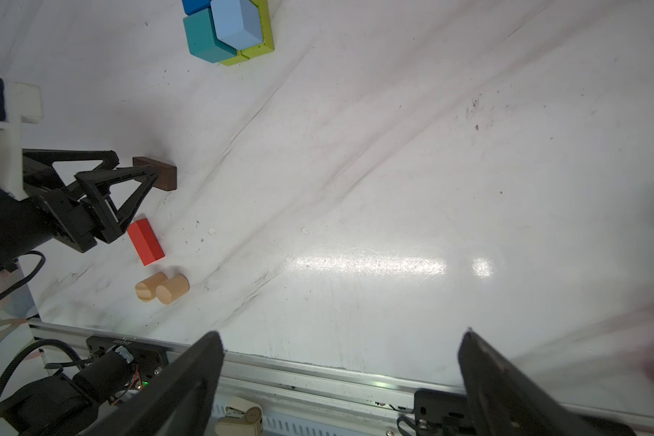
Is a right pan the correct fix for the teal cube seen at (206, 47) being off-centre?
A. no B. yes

A.

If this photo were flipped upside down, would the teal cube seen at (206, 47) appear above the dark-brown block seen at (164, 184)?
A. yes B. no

B.

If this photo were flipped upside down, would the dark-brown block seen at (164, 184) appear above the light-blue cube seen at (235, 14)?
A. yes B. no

A.

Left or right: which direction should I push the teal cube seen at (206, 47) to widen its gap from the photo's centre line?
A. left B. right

A.

